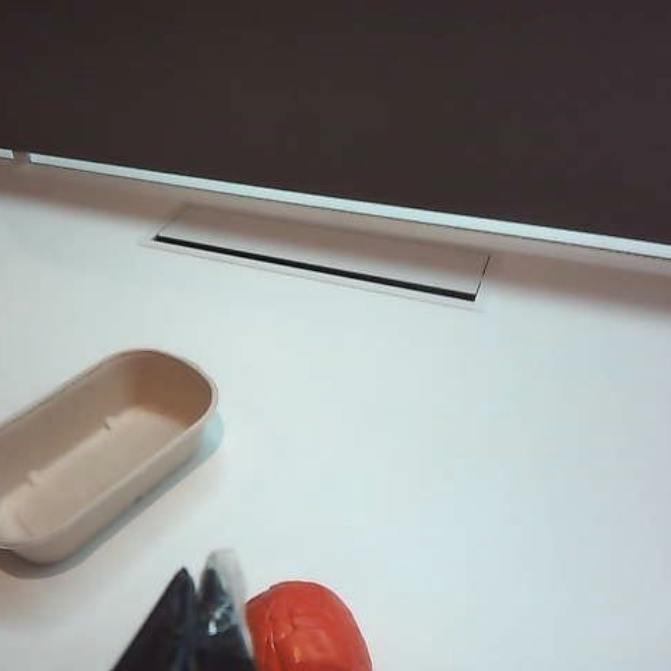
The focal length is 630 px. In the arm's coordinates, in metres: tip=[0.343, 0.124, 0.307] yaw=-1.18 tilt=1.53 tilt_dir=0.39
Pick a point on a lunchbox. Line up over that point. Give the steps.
Lunchbox: pixel (78, 453)
Spot straight below the gripper: below the image
Offset right in the image ≈ -0.152 m
Offset up in the image ≈ 0.292 m
Image right, in the arm's axes = (cos(yaw), sin(yaw)) = (cos(-1.18), sin(-1.18)) = (0.381, -0.925)
Image up, in the arm's axes = (-sin(yaw), cos(yaw)) = (0.925, 0.381)
Move = offset right × image right + offset up × image up = -0.152 × (0.381, -0.925) + 0.292 × (0.925, 0.381) = (0.212, 0.252) m
Goal = tip + move = (0.343, 0.124) + (0.212, 0.252) = (0.555, 0.376) m
Length of the move = √(0.212² + 0.252²) = 0.329 m
Already lined up (within 0.02 m)? 0.329 ≥ 0.02, so no
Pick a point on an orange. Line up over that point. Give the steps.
Orange: pixel (309, 631)
Spot straight below the gripper: below the image
Offset right in the image ≈ 0.017 m
Offset up in the image ≈ 0.110 m
Image right, in the arm's axes = (cos(yaw), sin(yaw)) = (cos(-1.18), sin(-1.18)) = (0.381, -0.925)
Image up, in the arm's axes = (-sin(yaw), cos(yaw)) = (0.925, 0.381)
Move = offset right × image right + offset up × image up = 0.017 × (0.381, -0.925) + 0.110 × (0.925, 0.381) = (0.108, 0.026) m
Goal = tip + move = (0.343, 0.124) + (0.108, 0.026) = (0.451, 0.150) m
Length of the move = √(0.108² + 0.026²) = 0.111 m
Already lined up (within 0.02 m)? 0.111 ≥ 0.02, so no
